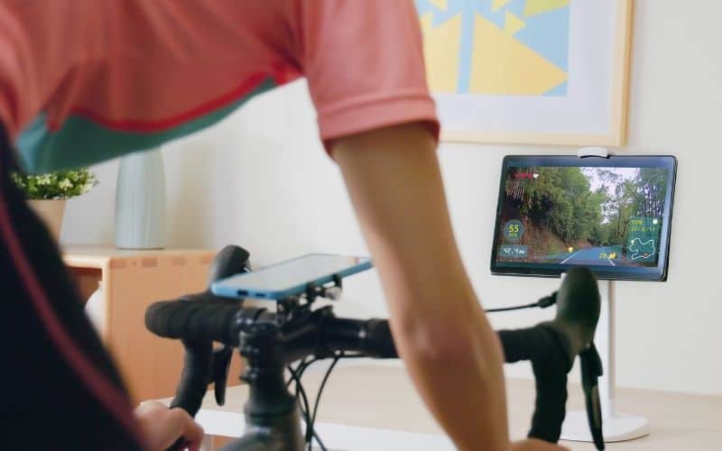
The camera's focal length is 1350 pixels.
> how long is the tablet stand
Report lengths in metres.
Somewhere around 0.43 m.
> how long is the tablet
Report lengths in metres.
I'd guess 0.26 m.
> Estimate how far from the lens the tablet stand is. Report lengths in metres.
I'd estimate 1.99 m.
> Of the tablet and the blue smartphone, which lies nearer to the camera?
The blue smartphone.
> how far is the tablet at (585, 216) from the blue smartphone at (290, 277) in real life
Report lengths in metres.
The distance is about 0.88 m.
